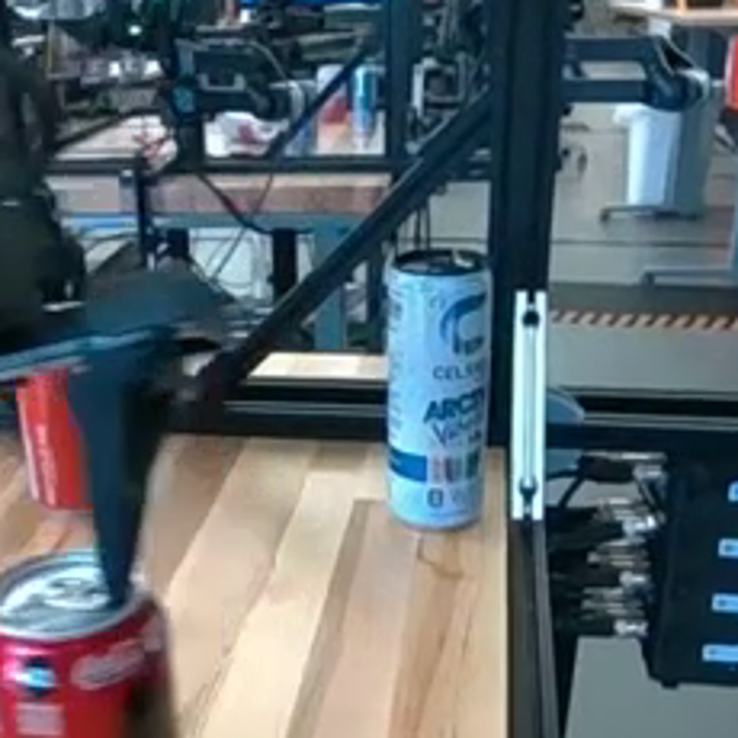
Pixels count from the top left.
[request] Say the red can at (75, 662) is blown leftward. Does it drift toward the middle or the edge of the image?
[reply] the edge
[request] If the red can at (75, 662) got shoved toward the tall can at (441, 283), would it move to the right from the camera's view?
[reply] yes
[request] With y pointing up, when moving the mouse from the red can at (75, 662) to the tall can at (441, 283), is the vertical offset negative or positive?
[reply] positive
